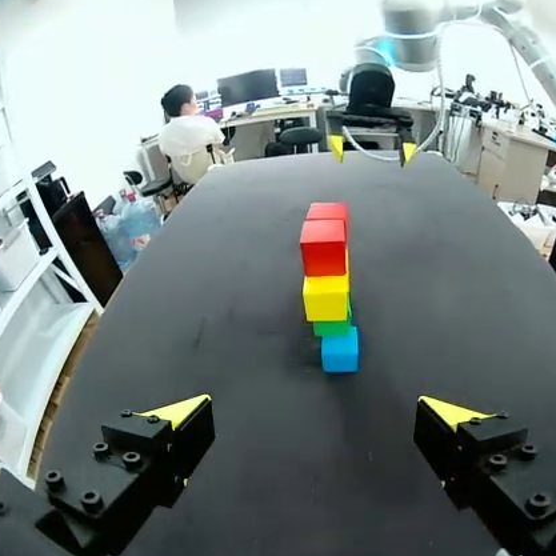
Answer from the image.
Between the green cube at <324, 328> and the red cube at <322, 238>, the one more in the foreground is the red cube.
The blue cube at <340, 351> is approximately 3.0 centimeters in width.
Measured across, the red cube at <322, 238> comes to 3.1 centimeters.
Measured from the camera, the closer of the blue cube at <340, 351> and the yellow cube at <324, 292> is the yellow cube.
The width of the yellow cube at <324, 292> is 3.0 centimeters.
